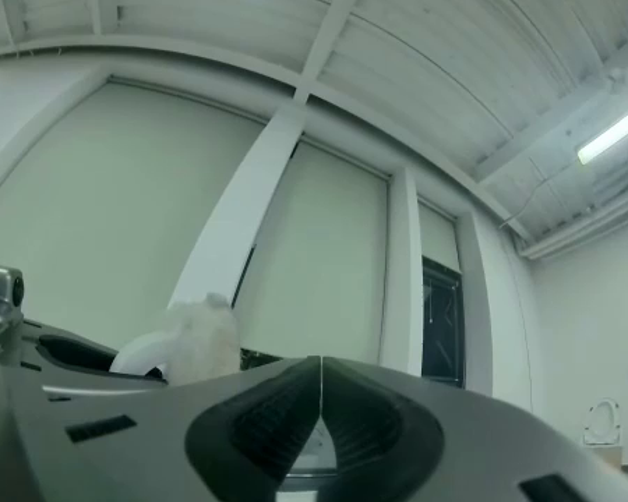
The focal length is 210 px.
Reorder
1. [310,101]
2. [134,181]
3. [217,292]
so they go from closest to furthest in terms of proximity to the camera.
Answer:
[217,292], [134,181], [310,101]

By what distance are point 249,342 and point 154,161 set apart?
111.1 centimetres

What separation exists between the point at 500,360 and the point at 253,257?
181.3 cm

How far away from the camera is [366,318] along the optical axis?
3.531ft

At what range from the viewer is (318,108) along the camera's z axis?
140.7 centimetres

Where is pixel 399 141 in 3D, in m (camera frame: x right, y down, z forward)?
(0.716, -0.932, 1.582)

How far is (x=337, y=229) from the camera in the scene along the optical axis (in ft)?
4.100

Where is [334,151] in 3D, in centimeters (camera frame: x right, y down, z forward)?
(15.0, -76.9, 152.9)

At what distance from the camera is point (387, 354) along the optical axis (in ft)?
3.204

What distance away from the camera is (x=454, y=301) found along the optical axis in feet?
5.001

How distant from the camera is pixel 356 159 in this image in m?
1.577

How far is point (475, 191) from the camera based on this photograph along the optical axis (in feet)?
5.360

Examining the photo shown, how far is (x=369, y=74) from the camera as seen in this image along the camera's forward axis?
1229 millimetres

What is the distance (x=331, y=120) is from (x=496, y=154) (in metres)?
1.491

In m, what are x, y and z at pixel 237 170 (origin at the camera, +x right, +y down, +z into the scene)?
(-0.375, -0.393, 0.975)

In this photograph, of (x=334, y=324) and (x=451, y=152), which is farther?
(x=451, y=152)

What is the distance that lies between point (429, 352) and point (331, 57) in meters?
2.210

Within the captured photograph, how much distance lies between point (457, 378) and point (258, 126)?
2.391 metres

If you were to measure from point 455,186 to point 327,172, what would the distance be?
1304mm

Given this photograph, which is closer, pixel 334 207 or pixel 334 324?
pixel 334 324

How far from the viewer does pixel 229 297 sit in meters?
0.743

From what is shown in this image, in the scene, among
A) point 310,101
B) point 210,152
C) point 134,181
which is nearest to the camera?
point 134,181

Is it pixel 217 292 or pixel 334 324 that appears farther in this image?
pixel 334 324
